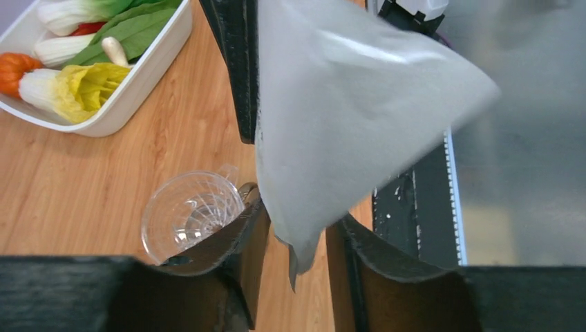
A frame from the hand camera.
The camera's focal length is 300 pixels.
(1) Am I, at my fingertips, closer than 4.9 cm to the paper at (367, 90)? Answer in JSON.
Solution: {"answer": false}
